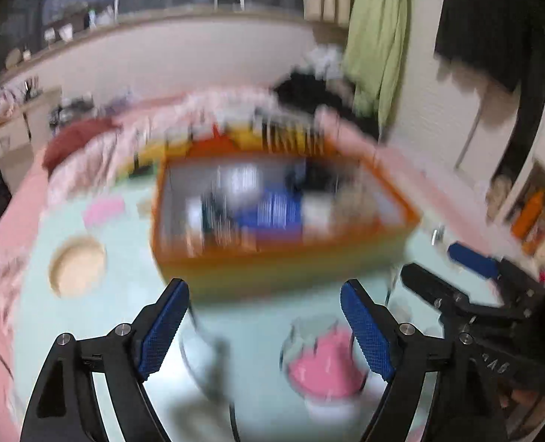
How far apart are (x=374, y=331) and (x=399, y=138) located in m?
1.221

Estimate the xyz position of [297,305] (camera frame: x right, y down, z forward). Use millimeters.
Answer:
(22, 72, 186)

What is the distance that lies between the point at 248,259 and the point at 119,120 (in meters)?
1.226

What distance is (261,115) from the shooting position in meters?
0.351

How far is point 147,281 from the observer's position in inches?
6.90

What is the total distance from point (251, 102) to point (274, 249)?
2.801 ft

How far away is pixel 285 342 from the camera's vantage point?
0.161 m

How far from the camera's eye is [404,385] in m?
0.045

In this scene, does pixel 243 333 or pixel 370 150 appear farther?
pixel 370 150

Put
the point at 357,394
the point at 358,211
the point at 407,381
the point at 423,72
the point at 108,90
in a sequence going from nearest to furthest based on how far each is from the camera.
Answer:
the point at 407,381
the point at 357,394
the point at 358,211
the point at 423,72
the point at 108,90

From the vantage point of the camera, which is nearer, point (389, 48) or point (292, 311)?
point (292, 311)

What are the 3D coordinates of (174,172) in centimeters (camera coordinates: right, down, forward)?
(-10.0, -5.0, 21.7)

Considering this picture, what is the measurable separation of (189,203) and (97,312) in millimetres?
141

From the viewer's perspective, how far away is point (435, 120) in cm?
77.2

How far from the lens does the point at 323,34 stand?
1056mm

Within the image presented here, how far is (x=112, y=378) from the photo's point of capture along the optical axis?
0.042 meters

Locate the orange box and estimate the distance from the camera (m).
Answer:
(283, 259), 0.160 m

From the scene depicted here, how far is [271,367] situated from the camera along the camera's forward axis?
0.145 m
